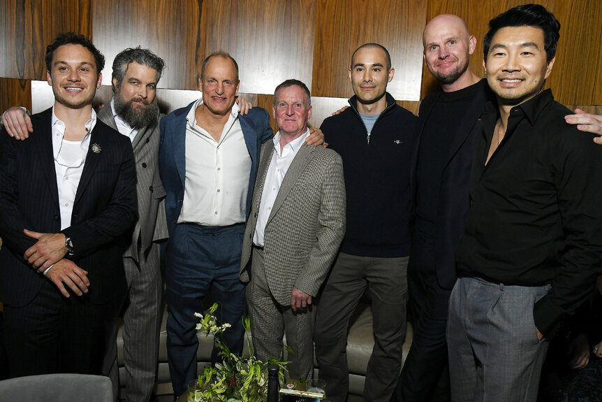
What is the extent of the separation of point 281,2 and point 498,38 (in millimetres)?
2299

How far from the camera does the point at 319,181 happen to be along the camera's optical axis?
233 centimetres

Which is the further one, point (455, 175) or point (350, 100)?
point (350, 100)

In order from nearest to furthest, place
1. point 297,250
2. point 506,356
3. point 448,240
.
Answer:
point 506,356, point 448,240, point 297,250

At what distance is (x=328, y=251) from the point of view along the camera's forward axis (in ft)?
7.71

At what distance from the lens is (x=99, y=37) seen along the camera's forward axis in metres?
3.63

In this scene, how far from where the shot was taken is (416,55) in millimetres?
3600

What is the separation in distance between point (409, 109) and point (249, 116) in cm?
141

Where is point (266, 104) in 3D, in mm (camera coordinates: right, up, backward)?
(-265, 740, -3713)

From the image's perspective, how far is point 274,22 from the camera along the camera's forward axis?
3.68 metres

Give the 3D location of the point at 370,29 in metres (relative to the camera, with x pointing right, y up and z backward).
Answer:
(0.52, 1.29, -3.62)

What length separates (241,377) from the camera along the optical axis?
63.7 inches

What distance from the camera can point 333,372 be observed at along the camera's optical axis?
2.64 meters

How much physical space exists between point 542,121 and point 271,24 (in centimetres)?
252

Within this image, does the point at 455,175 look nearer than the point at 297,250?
Yes

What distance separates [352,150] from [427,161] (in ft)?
1.41

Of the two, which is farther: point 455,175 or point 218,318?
point 218,318

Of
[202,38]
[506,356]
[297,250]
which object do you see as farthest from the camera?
[202,38]

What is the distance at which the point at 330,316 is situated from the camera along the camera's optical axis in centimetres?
259

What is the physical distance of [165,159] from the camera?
8.37 feet

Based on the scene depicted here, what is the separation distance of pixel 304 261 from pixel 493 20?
135 cm

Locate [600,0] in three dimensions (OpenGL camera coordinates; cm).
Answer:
(191, 128, -308)

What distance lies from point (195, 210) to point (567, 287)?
1731 mm
